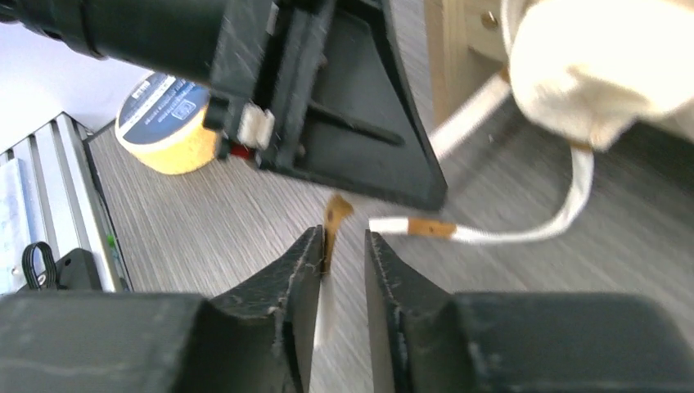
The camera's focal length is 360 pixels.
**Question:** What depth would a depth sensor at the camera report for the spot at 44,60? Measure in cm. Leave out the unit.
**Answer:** 38.1

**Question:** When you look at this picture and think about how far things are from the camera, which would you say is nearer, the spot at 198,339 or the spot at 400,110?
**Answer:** spot at 198,339

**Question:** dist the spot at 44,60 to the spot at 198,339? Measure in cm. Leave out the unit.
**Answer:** 49.3

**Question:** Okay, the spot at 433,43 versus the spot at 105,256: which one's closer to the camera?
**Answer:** spot at 433,43

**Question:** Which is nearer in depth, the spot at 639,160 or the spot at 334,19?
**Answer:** spot at 334,19

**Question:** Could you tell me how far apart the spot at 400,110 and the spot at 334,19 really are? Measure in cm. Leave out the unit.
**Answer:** 4.1

